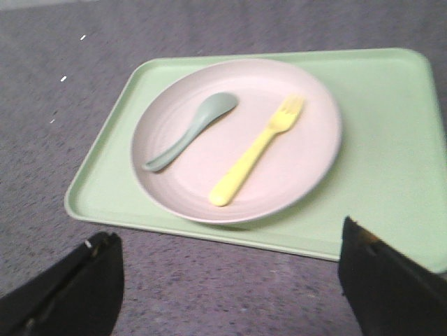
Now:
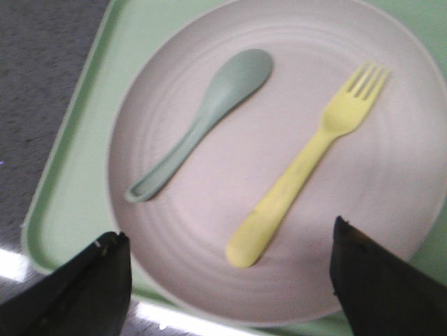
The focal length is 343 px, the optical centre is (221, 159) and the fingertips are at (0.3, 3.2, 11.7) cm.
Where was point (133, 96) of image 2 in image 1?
[148, 114]
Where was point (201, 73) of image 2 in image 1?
[192, 106]
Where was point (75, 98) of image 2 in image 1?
[107, 121]
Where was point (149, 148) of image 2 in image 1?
[158, 146]
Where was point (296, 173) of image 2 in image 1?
[253, 151]
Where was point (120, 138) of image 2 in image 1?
[139, 136]
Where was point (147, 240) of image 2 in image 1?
[156, 191]
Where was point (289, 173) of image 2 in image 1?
[249, 151]
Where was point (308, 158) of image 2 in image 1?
[260, 143]
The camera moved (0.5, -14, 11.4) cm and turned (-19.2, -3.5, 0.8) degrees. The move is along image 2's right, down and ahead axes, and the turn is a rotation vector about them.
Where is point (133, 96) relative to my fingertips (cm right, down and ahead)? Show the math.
Match in image 1: (148, 114)
Lens distortion: small
With the camera's turn undone = (148, 114) rotated by (19.2, 3.5, -0.8) degrees = (162, -11)
Parallax in y = -11 - 96 = -107 px
Pixels from centre = -11 - 159 = -170 px
Depth = (focal length * move down - pixels from centre * move ahead) / parallax = (343 * (-14) - (-170) * 11.4) / (-107) = (-4802 - (-1938)) / (-107) = -2864 / (-107) = 26.8 cm
Right of the camera = (x - centre x) * depth / focal length = (133 - 221) * 26.8 / 343 = -6.9 cm
Down from the camera = (y - centre y) * depth / focal length = (96 - 159) * 26.8 / 343 = -4.9 cm
From the fingertips = (right, down, depth) - fingertips = (-6.9, -4.9, 26.8) - (0.3, 3.2, 11.7) = (-7.2, -8.1, 15.1) cm
Between the fingers? no
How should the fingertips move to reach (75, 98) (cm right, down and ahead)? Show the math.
Match in image 1: (107, 121)
Lens distortion: small
With the camera's turn undone = (107, 121) rotated by (19.2, 3.5, -0.8) degrees = (119, -1)
Parallax in y = -1 - 98 = -99 px
Pixels from centre = -1 - 159 = -160 px
Depth = (focal length * move down - pixels from centre * move ahead) / parallax = (343 * (-14) - (-160) * 11.4) / (-99) = (-4802 - (-1824)) / (-99) = -2978 / (-99) = 30.1 cm
Right of the camera = (x - centre x) * depth / focal length = (75 - 221) * 30.1 / 343 = -12.8 cm
Down from the camera = (y - centre y) * depth / focal length = (98 - 159) * 30.1 / 343 = -5.4 cm
From the fingertips = (right, down, depth) - fingertips = (-12.8, -5.4, 30.1) - (0.3, 3.2, 11.7) = (-13.1, -8.6, 18.4) cm
Between the fingers? no
